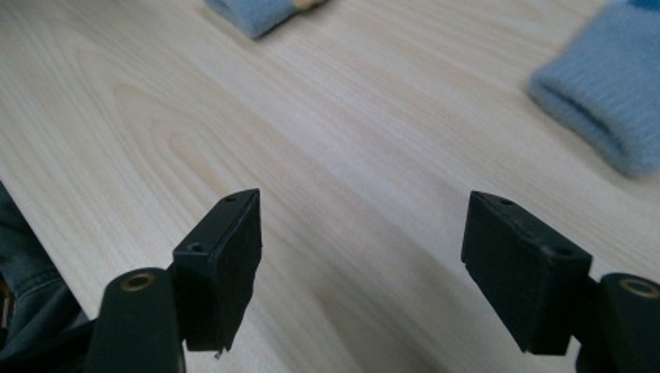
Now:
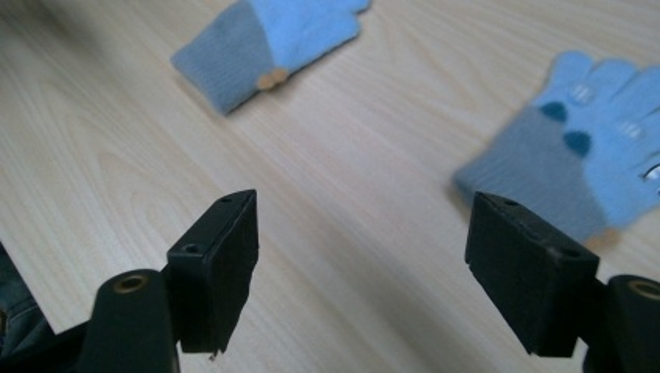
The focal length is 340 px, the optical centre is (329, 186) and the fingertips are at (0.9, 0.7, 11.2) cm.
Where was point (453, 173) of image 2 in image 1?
[530, 76]
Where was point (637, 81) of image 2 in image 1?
out of view
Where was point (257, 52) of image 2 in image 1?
out of view
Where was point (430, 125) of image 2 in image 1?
[491, 36]
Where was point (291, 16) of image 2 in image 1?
out of view
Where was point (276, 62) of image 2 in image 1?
out of view
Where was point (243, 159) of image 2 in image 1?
[280, 82]
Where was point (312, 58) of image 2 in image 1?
out of view
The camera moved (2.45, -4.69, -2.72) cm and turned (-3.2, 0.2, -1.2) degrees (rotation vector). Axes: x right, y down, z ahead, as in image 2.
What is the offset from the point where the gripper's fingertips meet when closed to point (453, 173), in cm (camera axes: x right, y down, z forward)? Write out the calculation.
Same point in image 1: (530, 76)
Lens distortion: small
With the camera's turn undone = (530, 76) rotated by (3.2, -0.2, 1.2) degrees = (535, 59)
Parallax in y = 59 - 173 = -114 px
Pixels from centre = 59 - 186 = -127 px
Depth = (focal length · move down - pixels from centre · move ahead) / parallax = (340 · (-4.69) - (-127) · (-2.72)) / (-114) = (-1594.6 - 345.44) / (-114) = -1940.04 / (-114) = 17.0 cm
Right of the camera = (x - centre x) · depth / focal length = (453 - 329) · 17.0 / 340 = 6.2 cm
Down from the camera = (y - centre y) · depth / focal length = (173 - 186) · 17.0 / 340 = -0.7 cm
Offset = (right, down, depth) - fingertips = (6.2, -0.7, 17.0) - (0.9, 0.7, 11.2) = (5.3, -1.4, 5.8) cm
Is that point where the fingertips would close? no
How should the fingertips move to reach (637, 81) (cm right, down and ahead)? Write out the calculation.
Same point in image 1: out of view, so can't triangulate
Estimated depth ≈ 17.6 cm
Right of the camera ≈ 16.1 cm
Down from the camera ≈ -5.5 cm
Offset = (right, down, depth) - fingertips = (16.1, -5.5, 17.6) - (0.9, 0.7, 11.2) = (15.2, -6.2, 6.4) cm
Is that point where the fingertips would close? no
